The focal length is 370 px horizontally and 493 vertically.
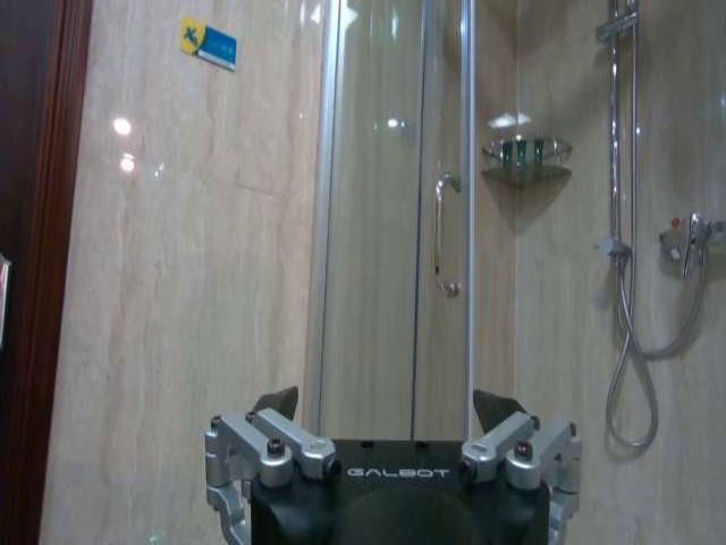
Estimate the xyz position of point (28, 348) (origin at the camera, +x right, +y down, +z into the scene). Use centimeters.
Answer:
(-59.6, 9.0, 64.0)

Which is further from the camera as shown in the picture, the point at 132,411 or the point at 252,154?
the point at 252,154

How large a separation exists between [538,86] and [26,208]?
1.49 m

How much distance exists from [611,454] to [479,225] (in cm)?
64.0

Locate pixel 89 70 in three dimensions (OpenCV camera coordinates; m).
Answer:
(-0.551, -0.303, 0.718)

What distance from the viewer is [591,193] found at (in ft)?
3.94

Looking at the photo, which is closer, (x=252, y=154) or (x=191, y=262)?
(x=191, y=262)

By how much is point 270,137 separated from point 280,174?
69 millimetres

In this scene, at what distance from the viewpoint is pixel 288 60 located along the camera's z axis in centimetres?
93.0

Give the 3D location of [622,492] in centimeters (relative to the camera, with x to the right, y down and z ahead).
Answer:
(69.7, 44.7, 104.0)

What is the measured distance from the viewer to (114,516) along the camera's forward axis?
0.71 meters

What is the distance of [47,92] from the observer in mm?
676

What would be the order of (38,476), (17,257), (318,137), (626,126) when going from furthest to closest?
(626,126), (318,137), (17,257), (38,476)

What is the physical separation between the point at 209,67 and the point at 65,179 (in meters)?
0.34

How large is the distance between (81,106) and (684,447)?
1.49 meters

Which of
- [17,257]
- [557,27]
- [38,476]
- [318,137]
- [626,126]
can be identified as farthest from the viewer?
[557,27]

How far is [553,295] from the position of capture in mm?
1252

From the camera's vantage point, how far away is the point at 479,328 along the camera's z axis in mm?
1250

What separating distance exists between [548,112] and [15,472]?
1582 millimetres

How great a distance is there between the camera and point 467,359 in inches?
23.12

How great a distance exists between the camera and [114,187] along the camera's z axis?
2.394 feet

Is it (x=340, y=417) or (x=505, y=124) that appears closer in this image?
(x=340, y=417)

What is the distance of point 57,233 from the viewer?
26.23 inches
